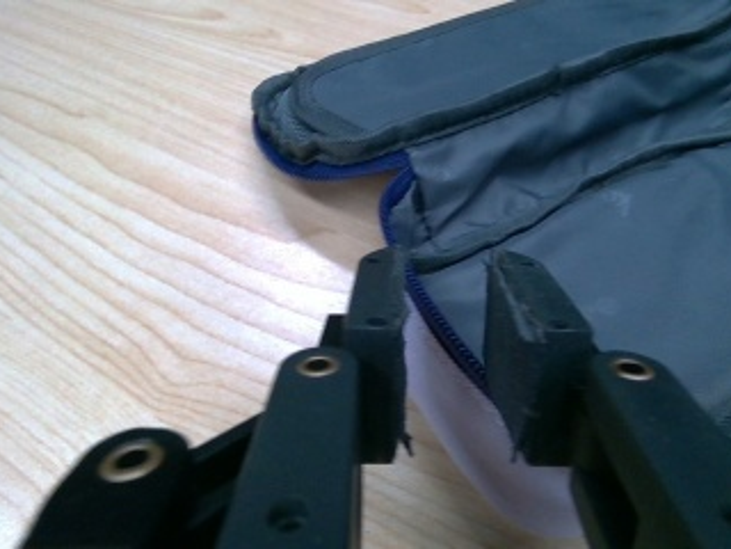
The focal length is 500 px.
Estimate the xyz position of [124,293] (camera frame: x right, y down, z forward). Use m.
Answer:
(-0.084, 0.007, 0.180)

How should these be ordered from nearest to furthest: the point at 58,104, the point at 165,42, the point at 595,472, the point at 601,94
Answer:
the point at 595,472
the point at 601,94
the point at 58,104
the point at 165,42

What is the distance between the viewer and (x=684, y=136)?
19.6 centimetres

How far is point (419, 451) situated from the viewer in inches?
5.52

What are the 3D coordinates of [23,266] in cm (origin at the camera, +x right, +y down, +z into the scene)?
(-12.4, -0.3, 19.0)

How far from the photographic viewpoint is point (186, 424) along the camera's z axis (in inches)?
6.01

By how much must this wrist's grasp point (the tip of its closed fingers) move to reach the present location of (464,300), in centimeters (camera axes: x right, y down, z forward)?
(1.6, 0.2, 5.5)

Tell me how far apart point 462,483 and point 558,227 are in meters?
0.098

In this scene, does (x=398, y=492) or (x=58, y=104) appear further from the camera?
(x=58, y=104)

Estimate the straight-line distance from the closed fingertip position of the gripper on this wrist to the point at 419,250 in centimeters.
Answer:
6.7

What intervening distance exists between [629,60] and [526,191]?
7.1 centimetres

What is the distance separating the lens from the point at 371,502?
13.6 centimetres

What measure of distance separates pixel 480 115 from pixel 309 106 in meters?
0.064

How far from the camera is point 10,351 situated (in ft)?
0.562

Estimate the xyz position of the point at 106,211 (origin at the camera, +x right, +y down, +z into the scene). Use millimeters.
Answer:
(-101, -25, 203)

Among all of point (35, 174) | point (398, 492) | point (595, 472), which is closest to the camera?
point (595, 472)

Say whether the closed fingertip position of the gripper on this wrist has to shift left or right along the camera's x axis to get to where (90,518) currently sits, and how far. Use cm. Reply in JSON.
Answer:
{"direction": "left", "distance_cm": 4.6}

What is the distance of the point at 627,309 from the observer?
161 mm

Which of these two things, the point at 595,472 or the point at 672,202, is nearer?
the point at 595,472

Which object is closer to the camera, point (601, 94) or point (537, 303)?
point (537, 303)

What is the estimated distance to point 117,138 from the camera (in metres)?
0.226

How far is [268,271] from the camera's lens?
0.181 meters

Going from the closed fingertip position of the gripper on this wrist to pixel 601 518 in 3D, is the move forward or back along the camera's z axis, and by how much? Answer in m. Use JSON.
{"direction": "back", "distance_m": 0.048}

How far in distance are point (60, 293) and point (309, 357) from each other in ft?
0.483

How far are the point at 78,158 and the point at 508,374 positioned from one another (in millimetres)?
210

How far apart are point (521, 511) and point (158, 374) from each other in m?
0.115

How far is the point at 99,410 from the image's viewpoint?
0.516 ft
